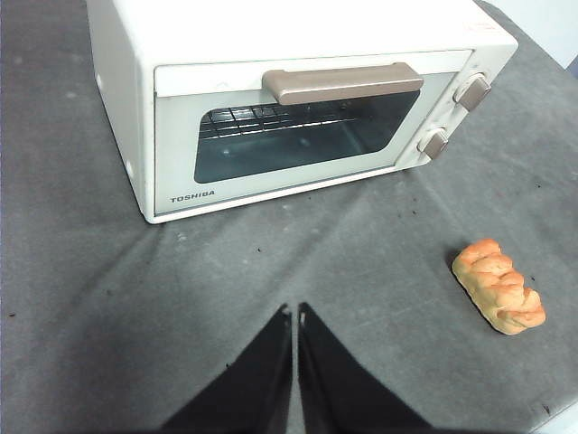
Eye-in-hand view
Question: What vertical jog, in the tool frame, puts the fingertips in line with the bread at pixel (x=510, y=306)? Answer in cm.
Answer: Down 15.9 cm

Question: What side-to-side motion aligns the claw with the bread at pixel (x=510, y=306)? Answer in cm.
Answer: Right 21.7 cm

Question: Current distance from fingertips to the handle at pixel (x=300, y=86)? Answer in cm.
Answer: 19.3 cm

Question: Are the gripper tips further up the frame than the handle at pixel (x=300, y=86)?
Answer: No

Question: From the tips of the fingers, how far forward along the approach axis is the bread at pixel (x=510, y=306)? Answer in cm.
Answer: 24.4 cm

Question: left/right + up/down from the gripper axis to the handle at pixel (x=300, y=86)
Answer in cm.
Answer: Right 0.3 cm / up 5.7 cm

